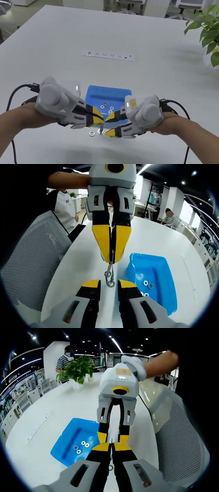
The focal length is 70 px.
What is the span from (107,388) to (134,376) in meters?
0.049

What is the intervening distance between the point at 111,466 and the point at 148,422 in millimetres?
243

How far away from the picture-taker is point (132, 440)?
0.762 ft

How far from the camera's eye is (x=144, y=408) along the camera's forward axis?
0.385 metres

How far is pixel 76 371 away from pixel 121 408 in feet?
1.872

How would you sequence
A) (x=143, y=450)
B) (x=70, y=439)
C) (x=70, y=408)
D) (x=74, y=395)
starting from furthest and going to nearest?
1. (x=74, y=395)
2. (x=70, y=408)
3. (x=70, y=439)
4. (x=143, y=450)

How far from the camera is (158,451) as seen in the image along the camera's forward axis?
8.30 inches

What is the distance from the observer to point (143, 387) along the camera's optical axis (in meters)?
3.176

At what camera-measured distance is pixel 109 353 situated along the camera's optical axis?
15.730 feet

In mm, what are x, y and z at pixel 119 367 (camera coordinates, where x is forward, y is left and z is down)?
(104, -14, -70)

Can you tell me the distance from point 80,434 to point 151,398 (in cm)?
258.4

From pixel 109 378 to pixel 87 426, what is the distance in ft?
0.667

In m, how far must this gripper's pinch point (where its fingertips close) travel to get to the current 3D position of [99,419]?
0.065

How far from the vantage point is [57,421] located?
0.299 metres

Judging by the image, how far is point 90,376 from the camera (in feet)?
2.079

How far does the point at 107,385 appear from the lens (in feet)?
0.350

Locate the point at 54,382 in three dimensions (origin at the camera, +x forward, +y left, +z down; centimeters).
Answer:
(199.2, 221.6, -110.2)

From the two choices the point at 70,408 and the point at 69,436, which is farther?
the point at 70,408

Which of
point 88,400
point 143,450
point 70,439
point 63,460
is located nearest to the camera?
point 63,460

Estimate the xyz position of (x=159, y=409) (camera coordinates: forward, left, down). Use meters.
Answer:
(0.325, -0.256, -0.007)

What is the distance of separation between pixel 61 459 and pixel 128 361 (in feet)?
0.962

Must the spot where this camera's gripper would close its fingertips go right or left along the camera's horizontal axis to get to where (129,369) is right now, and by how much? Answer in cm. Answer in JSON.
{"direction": "right", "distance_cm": 2.7}

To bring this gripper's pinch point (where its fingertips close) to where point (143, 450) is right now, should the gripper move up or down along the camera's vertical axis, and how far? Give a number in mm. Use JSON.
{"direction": "down", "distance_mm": 75}

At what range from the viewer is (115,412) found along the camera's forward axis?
359 millimetres

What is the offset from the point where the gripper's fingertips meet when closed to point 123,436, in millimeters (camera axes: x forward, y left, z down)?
(36, -24, 0)

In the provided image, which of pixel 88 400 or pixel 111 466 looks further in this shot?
pixel 88 400

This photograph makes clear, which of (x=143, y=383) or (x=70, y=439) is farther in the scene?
(x=143, y=383)
